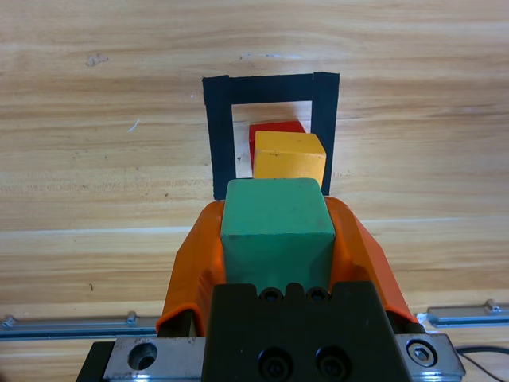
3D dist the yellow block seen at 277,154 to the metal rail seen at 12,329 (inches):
14.0
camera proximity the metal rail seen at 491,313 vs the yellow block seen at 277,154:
yellow block
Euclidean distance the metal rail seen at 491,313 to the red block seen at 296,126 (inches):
11.8
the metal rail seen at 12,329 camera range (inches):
13.1
